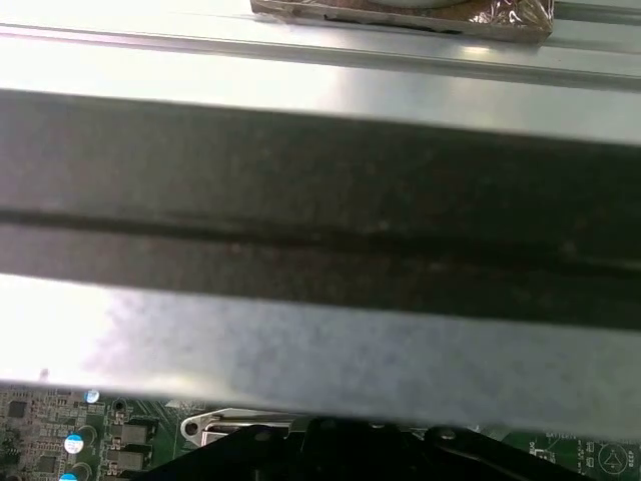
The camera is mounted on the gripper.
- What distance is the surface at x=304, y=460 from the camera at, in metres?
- roughly 0.094 metres
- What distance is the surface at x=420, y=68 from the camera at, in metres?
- roughly 0.213 metres
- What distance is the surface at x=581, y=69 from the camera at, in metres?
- roughly 0.212 metres
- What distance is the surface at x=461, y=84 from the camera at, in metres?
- roughly 0.212 metres
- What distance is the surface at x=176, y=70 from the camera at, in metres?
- roughly 0.212 metres
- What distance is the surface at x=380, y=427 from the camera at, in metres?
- roughly 0.113 metres
